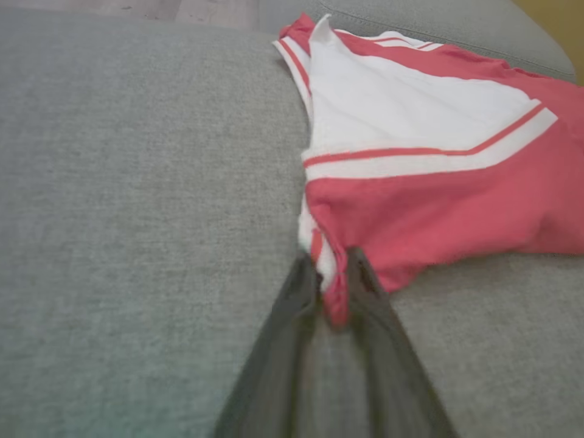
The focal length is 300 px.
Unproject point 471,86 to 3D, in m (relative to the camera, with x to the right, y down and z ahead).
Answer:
(0.115, -0.087, 0.180)

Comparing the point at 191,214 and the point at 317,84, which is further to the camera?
the point at 317,84

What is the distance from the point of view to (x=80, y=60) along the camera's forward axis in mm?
153

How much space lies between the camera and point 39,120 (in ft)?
0.40

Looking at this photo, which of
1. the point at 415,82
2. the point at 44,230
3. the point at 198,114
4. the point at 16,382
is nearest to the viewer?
the point at 16,382

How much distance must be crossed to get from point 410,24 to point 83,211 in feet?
1.55

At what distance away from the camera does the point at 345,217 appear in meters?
0.10

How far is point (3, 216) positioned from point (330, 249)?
0.323ft

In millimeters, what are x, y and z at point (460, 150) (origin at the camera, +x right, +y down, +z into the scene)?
(74, -30, 123)

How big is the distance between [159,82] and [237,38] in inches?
3.16

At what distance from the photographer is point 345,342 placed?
8.4 centimetres

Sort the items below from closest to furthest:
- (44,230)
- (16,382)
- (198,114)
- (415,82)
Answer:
(16,382) < (44,230) < (198,114) < (415,82)

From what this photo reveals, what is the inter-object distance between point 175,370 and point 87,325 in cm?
2.6

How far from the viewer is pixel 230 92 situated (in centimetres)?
15.1

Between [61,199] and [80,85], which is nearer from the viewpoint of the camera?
[61,199]

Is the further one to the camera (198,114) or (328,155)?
(198,114)

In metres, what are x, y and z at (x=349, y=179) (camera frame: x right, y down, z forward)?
(0.020, -0.014, 0.103)

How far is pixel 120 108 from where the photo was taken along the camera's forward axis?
132 millimetres

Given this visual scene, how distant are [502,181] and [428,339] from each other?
7.6 centimetres

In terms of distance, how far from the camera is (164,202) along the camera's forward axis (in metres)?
0.10

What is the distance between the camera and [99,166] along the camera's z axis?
11.1 centimetres

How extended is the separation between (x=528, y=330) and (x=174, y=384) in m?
0.12

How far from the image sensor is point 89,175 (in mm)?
108
